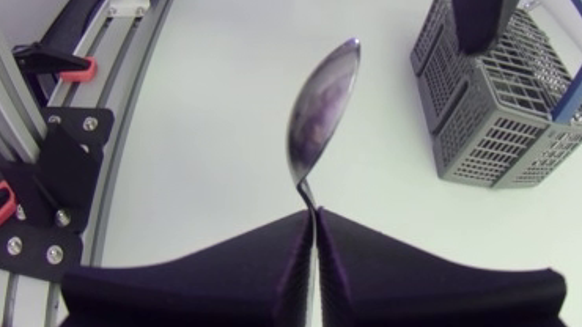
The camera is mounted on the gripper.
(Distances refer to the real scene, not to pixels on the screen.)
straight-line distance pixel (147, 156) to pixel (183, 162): 37 millimeters.
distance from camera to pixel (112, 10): 374 millimeters.
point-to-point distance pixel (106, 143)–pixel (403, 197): 278 millimeters.
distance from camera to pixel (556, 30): 636 millimeters.
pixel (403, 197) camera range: 334 millimeters.
